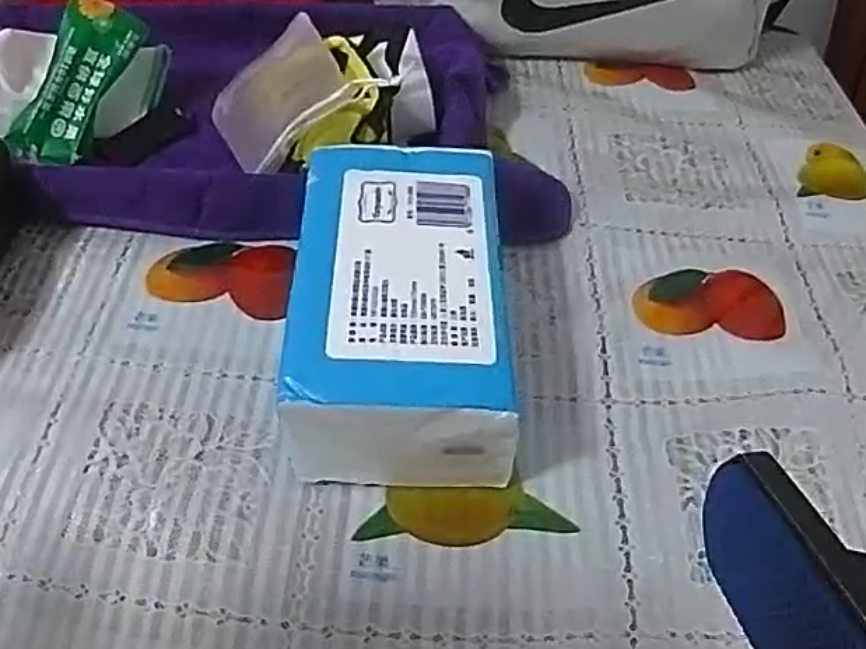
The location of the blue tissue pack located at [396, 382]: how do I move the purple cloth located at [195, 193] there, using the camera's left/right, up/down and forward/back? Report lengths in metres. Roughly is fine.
0.10 m to the right / 0.07 m down / 0.14 m back

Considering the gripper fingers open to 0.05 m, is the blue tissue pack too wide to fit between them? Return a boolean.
true

